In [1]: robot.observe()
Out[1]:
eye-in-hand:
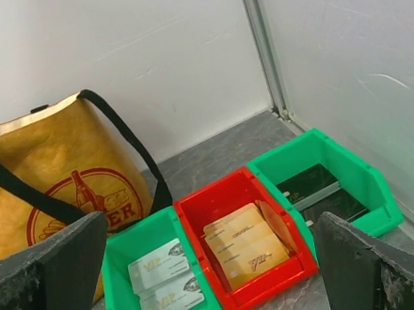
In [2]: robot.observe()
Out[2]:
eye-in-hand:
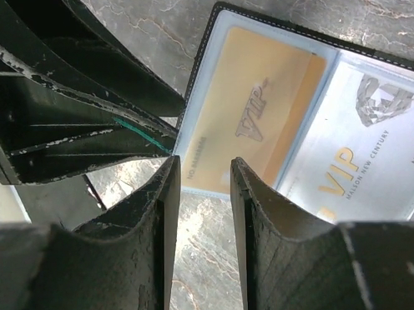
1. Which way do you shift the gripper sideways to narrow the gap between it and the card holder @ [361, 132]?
right
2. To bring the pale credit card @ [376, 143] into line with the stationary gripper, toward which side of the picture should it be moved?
left
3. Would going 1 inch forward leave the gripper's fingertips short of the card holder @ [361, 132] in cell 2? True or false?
false
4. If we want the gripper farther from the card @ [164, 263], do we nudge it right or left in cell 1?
right
